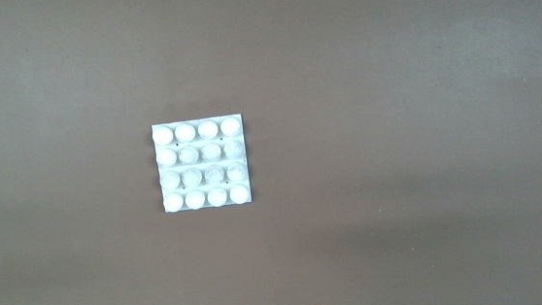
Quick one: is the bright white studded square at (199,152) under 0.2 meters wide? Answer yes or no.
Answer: Yes.
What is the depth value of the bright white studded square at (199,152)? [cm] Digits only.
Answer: 53
